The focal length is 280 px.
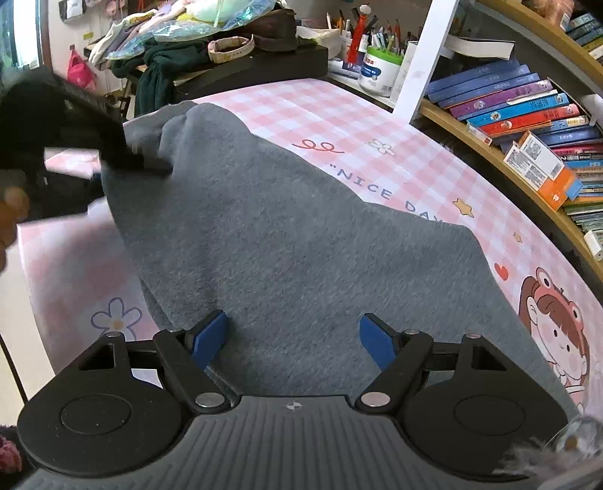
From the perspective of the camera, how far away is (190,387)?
6.1 cm

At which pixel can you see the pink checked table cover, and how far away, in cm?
(309,109), 39.6 cm

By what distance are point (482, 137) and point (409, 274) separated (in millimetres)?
416

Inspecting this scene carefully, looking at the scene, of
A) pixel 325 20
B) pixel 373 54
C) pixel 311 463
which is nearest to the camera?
pixel 311 463

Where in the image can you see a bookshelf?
(528, 124)

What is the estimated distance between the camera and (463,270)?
19.9cm

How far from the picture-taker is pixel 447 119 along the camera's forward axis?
0.429 m

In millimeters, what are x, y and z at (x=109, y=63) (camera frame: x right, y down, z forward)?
(-424, -436, 437)

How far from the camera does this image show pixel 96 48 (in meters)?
0.423

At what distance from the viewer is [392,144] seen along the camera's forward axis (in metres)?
0.377

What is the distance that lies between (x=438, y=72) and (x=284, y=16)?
0.325 m

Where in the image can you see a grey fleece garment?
(286, 241)

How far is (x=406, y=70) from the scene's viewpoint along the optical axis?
45.0 centimetres

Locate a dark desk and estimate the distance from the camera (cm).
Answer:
[241, 64], 40.7 cm

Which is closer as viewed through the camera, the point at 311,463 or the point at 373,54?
the point at 311,463

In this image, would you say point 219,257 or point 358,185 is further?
point 358,185

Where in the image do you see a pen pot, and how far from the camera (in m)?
[381,68], 0.470 m

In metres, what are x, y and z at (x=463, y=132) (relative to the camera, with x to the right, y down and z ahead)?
(0.309, -0.216, 0.409)

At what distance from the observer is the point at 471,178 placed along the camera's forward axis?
38.1cm

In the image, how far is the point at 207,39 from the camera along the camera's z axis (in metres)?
0.402

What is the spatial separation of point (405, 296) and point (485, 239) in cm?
19.9

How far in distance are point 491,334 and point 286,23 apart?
0.566 m
